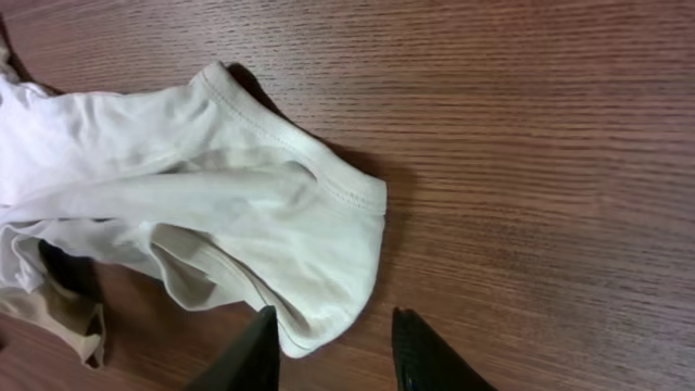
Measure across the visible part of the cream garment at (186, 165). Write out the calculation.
Real size ≈ 12.3 cm
Endpoints: (163, 280), (207, 66)
Size in pixels = √((207 - 163)² + (280 - 66)²) = 218 px
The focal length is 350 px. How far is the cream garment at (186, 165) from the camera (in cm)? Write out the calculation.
Depth = focal length × real size / size in pixels = 350 × 12.3 / 218 = 19.7 cm
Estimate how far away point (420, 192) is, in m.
0.156
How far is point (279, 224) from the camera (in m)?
0.179
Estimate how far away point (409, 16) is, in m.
0.138
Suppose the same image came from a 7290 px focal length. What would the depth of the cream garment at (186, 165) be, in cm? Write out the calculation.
Depth = focal length × real size / size in pixels = 7290 × 12.3 / 218 = 411.3 cm
